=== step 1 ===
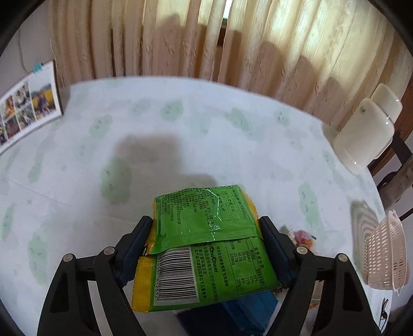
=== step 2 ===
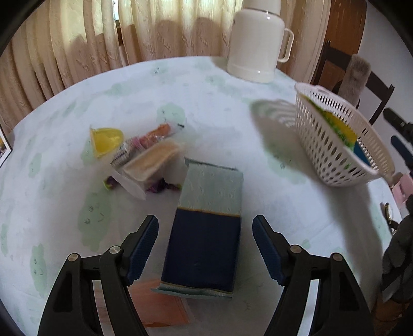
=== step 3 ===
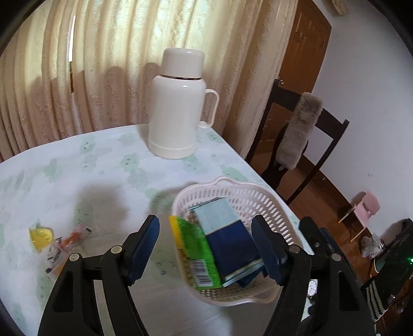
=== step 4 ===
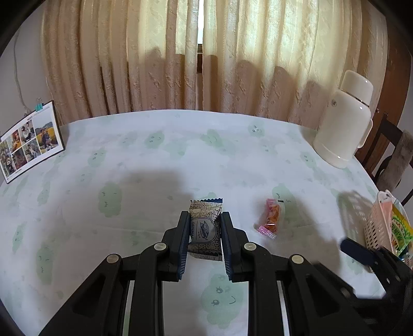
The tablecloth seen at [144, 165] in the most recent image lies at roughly 266 mm from the camera.
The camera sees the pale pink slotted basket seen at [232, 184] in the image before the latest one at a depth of 244 mm.
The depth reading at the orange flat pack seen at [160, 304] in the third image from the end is 92 mm.
